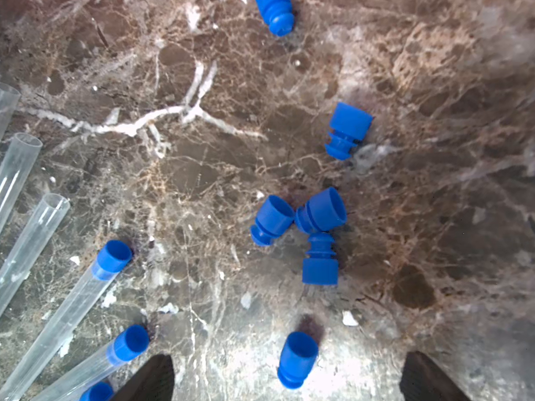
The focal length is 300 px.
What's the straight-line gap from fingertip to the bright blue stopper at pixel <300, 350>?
Approximately 1.4 inches.

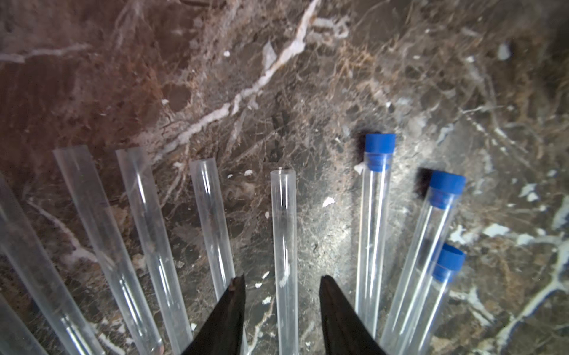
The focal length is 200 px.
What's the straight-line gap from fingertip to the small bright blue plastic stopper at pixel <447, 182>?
Approximately 4.2 inches.

